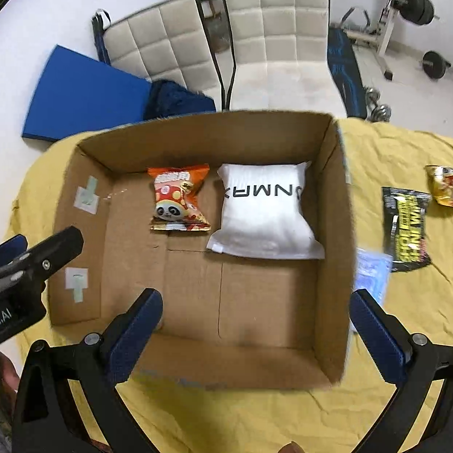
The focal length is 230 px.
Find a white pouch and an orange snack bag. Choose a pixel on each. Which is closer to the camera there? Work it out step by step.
White pouch: pixel (263, 221), depth ≈ 23.5 cm
Orange snack bag: pixel (176, 185), depth ≈ 26.7 cm
Depths: 23.5 < 26.7
Answer: white pouch
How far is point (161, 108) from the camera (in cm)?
69.2
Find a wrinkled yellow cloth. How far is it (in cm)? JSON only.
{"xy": [429, 307], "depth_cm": 24.3}
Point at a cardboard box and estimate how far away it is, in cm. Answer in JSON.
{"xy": [251, 323], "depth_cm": 26.5}
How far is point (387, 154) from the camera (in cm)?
30.3
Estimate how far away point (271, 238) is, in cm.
23.9
